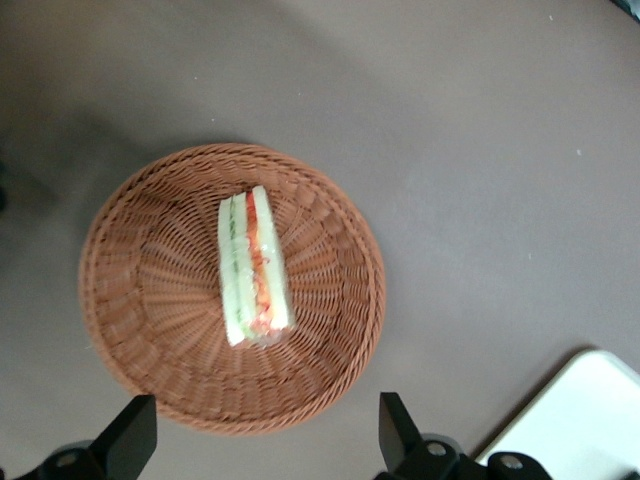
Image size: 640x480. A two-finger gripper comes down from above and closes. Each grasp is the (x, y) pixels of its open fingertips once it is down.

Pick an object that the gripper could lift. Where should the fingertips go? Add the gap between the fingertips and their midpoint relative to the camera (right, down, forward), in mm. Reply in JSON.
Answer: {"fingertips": [[212, 306], [296, 275]], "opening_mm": 74, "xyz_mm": [-56, 38, 319]}

